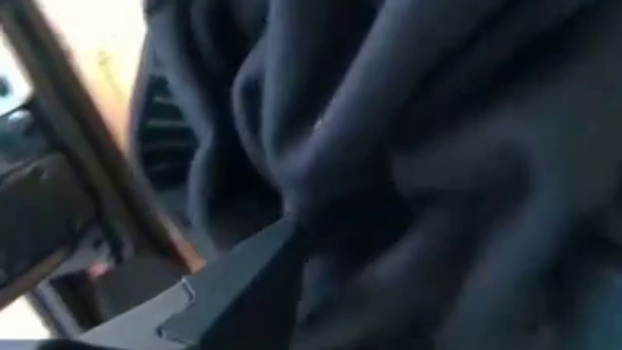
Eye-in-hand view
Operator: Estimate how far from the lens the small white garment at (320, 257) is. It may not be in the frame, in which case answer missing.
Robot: missing
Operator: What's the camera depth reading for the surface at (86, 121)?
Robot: 8.2 inches.
